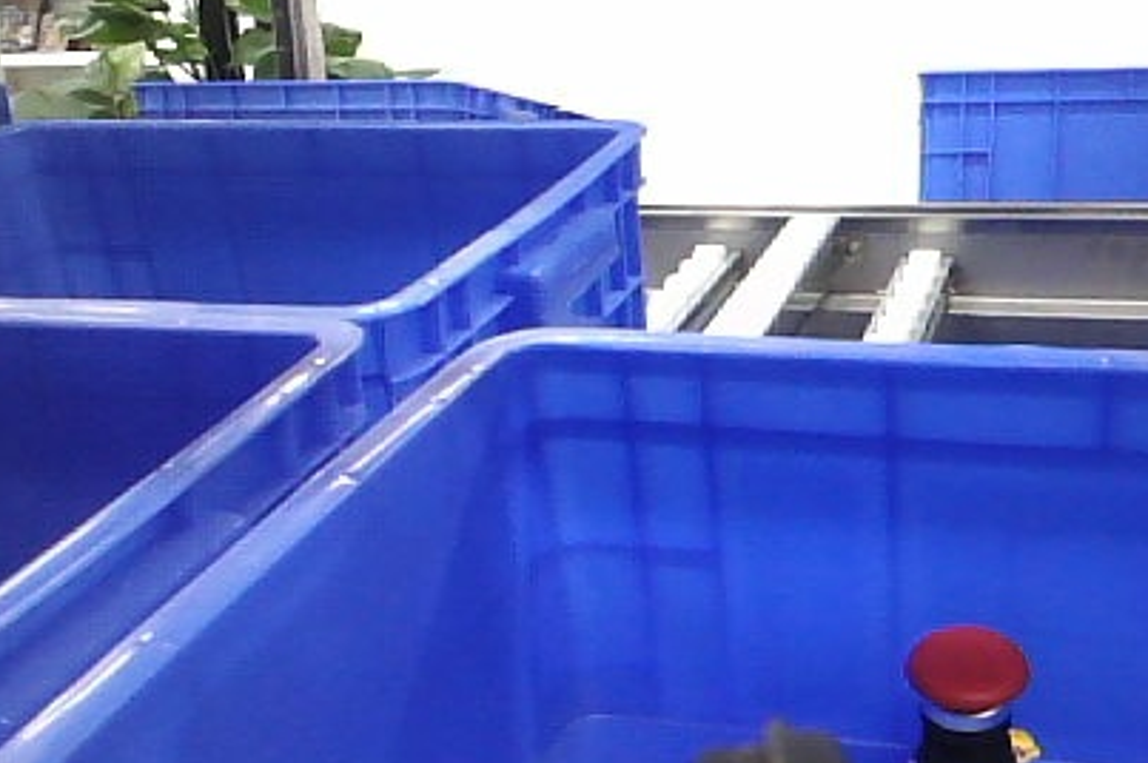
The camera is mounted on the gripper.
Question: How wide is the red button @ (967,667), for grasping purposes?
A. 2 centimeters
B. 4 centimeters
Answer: B

